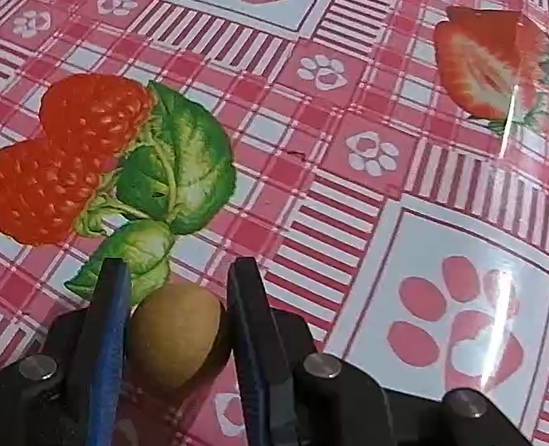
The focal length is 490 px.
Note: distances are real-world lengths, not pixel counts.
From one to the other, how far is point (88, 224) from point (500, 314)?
5.36 inches

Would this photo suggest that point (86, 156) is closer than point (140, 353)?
No

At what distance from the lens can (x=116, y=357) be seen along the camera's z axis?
0.094 m

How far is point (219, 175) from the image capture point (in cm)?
16.0

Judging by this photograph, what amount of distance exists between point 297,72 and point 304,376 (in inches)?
5.18

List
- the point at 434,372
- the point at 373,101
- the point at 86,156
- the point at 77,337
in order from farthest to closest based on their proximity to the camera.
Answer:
1. the point at 373,101
2. the point at 86,156
3. the point at 434,372
4. the point at 77,337

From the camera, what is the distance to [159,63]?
181 mm

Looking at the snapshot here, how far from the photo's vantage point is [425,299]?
14.7 centimetres

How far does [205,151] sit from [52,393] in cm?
10.6

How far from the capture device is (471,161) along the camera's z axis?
0.562 feet

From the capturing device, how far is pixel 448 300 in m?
0.147

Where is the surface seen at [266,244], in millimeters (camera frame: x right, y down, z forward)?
(-2, 7, 151)

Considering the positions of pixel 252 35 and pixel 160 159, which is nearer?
pixel 160 159

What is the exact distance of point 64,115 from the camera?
0.546 feet

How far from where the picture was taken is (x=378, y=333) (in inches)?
5.56

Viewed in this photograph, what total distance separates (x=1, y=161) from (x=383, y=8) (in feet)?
0.577

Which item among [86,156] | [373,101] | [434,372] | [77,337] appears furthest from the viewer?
[373,101]

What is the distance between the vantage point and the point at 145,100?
17.2 cm

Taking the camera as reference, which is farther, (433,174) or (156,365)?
(433,174)

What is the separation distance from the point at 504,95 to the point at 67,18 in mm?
195

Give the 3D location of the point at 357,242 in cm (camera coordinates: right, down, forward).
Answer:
(2.6, 0.6, 15.4)

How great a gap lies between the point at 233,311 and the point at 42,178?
9.1cm

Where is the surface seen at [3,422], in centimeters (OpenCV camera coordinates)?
(-3.9, 3.2, 6.2)
